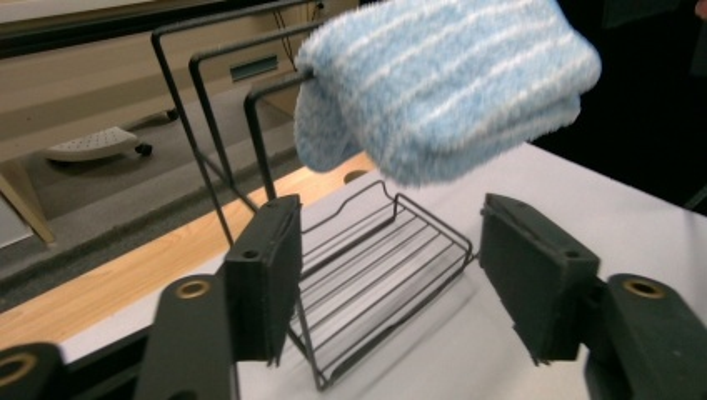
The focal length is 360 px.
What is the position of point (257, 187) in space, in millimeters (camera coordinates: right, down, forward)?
(-391, -52, 1470)

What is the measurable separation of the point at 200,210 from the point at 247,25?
719 millimetres

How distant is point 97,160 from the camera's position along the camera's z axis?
1.609 metres

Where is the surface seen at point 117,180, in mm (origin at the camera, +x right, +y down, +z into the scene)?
(-988, -82, 1502)

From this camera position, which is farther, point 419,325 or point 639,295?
point 419,325

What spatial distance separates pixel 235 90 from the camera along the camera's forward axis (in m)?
2.152

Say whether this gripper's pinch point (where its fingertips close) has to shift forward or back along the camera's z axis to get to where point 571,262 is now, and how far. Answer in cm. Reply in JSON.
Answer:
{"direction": "back", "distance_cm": 4.5}

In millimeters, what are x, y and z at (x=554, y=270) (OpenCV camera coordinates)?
(39, 14, 71)

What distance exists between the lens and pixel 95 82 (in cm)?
112.5

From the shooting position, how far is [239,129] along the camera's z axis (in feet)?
5.970

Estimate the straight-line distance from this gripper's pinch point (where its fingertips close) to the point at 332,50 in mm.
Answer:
75

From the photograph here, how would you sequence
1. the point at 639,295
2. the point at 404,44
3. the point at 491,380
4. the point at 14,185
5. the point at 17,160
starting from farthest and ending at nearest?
the point at 17,160 → the point at 14,185 → the point at 491,380 → the point at 404,44 → the point at 639,295

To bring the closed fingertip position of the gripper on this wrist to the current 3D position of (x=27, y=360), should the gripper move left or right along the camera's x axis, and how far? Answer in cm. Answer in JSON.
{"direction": "left", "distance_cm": 5.7}

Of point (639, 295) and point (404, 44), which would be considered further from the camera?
point (404, 44)

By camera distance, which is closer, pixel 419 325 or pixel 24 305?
pixel 419 325

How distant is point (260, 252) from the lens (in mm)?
73

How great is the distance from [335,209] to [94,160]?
1619 millimetres

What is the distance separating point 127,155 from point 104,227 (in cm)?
46.9

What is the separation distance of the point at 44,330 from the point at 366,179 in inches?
15.83

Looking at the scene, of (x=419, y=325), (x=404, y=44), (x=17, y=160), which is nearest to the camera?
(x=404, y=44)

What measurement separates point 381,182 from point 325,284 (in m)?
0.189

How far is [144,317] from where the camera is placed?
1.160ft

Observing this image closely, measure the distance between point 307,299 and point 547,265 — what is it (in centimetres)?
32.4

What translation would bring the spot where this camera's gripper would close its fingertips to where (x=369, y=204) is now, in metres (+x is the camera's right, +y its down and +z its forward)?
(0.011, -0.002, 0.368)

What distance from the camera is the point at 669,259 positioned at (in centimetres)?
40.9

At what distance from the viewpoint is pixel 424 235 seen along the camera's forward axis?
440 mm

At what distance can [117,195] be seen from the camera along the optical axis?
1.430 metres
